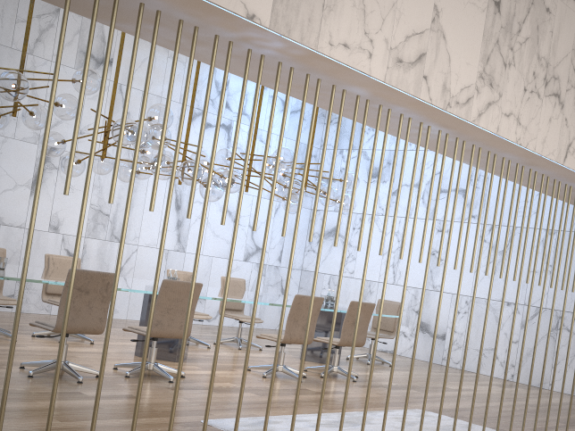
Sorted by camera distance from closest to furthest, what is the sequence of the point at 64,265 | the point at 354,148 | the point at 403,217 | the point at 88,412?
the point at 88,412 < the point at 64,265 < the point at 403,217 < the point at 354,148

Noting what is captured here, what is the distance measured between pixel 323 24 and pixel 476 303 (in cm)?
956

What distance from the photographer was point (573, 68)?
21.8 ft

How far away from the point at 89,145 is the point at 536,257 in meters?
7.79

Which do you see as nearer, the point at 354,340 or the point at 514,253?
the point at 354,340

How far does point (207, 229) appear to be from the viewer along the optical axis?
14.3 metres

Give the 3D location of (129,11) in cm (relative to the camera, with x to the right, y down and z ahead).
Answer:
(-83, -107, 428)

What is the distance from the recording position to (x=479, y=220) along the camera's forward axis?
6.27 meters

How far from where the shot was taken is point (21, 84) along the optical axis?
23.9ft

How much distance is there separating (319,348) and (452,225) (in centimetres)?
549

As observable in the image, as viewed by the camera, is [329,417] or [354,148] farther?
[354,148]

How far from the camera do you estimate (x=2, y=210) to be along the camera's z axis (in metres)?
11.6

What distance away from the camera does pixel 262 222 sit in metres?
15.2

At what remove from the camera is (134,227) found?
13.2 meters

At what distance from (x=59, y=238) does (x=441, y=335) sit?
256 inches

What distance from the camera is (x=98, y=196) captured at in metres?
12.7

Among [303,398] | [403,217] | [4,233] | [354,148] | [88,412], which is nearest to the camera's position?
[88,412]

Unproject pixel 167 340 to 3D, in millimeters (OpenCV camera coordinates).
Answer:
(-1381, 1442, 9128)

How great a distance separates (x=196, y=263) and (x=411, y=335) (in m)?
10.3

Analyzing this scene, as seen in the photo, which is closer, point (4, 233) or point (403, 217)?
point (4, 233)

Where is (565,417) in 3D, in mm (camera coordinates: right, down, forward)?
(3353, 2430, 9291)

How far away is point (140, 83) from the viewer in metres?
13.1

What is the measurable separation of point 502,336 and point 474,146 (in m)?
7.36
